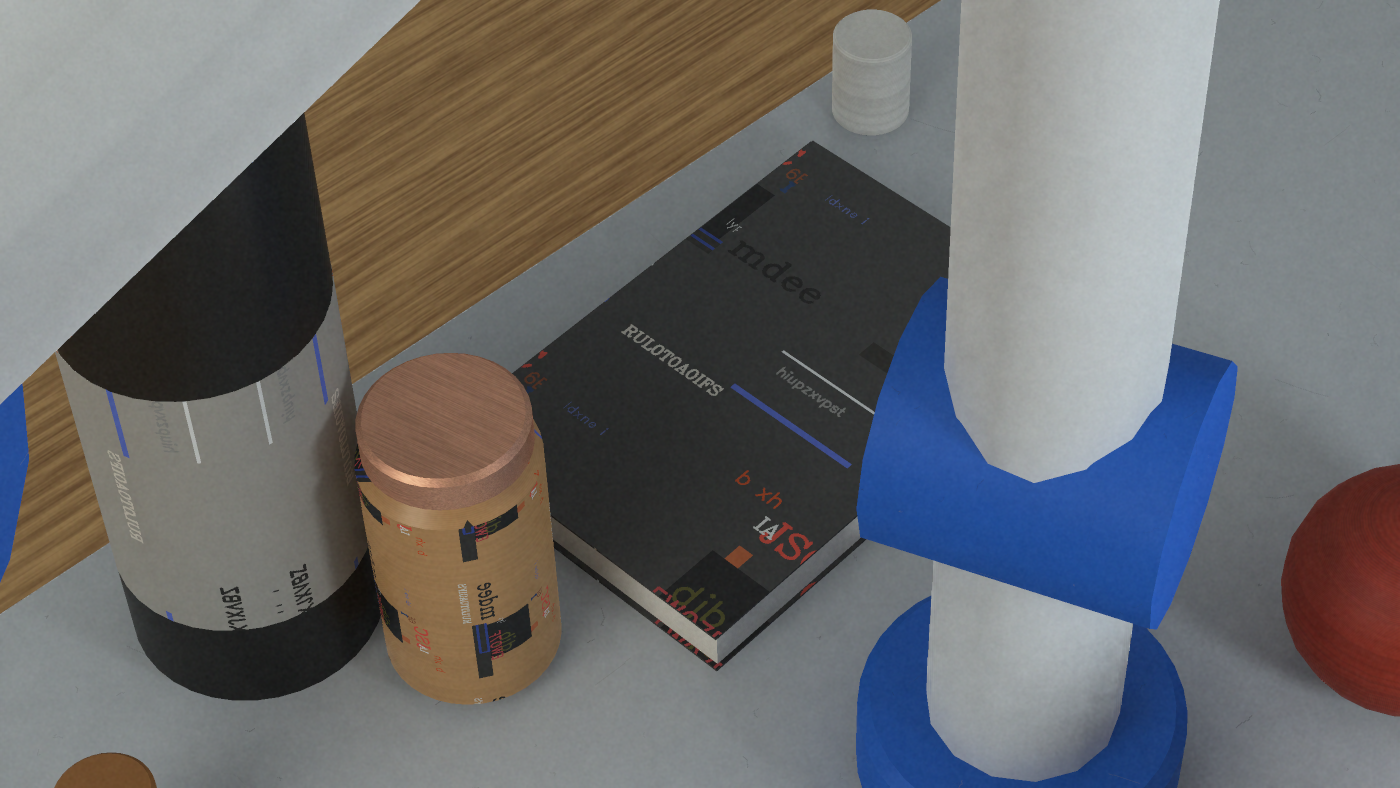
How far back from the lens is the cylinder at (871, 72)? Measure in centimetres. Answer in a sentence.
The cylinder at (871, 72) has a depth from the camera of 113.1 cm.
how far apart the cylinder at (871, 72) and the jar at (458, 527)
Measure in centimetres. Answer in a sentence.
Measured point to point, the cylinder at (871, 72) and the jar at (458, 527) are 31.4 cm apart.
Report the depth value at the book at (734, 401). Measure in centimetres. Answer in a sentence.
The distance from the camera to the book at (734, 401) is 104.4 cm.
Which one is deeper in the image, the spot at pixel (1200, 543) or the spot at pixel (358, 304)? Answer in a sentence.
Between the spot at pixel (358, 304) and the spot at pixel (1200, 543), the object deeper in the scene is the spot at pixel (358, 304).
